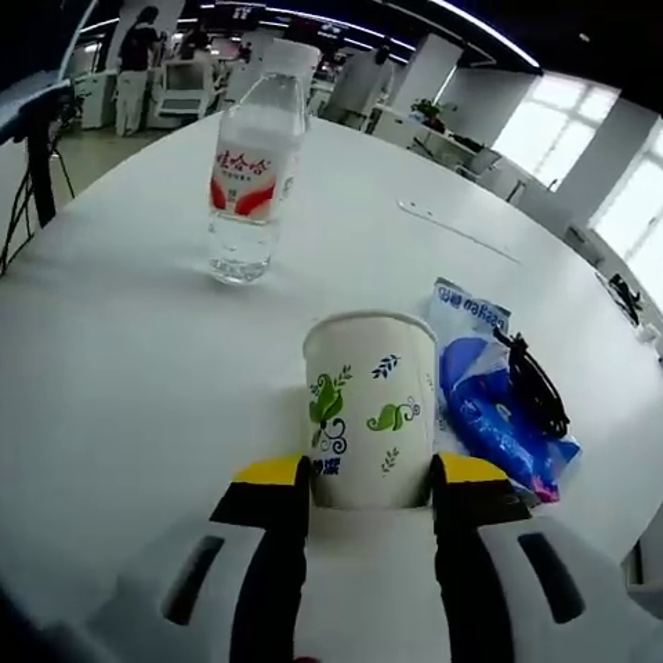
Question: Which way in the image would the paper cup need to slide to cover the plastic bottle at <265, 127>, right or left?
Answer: left

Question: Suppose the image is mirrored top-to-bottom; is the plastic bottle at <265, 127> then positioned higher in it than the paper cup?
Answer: no

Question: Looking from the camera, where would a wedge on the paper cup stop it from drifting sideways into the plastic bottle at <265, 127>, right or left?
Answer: left

